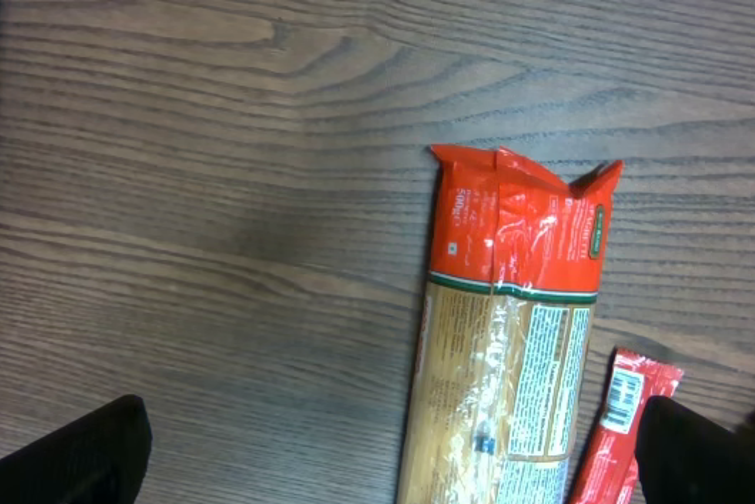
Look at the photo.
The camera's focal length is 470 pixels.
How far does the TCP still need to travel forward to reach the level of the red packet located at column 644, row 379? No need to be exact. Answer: 12 cm
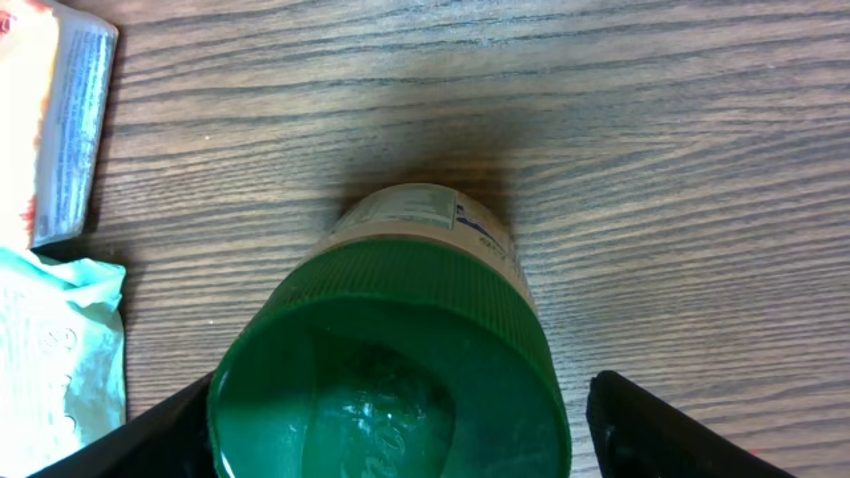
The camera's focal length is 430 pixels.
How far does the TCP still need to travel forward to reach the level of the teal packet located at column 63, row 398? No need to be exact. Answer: 5 cm
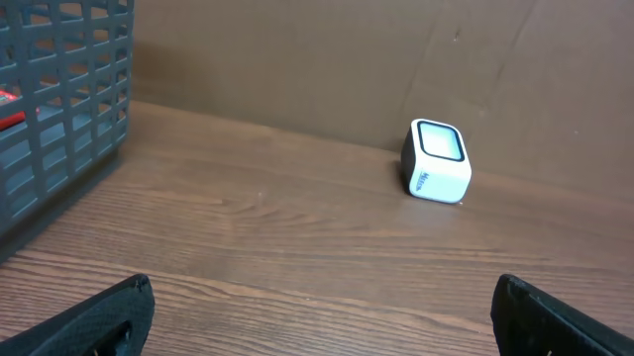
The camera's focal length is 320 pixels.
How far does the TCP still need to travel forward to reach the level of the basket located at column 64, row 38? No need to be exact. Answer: 20 cm
